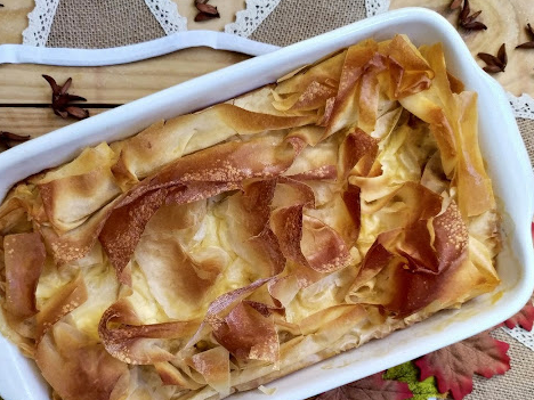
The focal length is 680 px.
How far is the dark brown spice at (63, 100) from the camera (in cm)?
47.1
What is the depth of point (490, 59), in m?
0.489
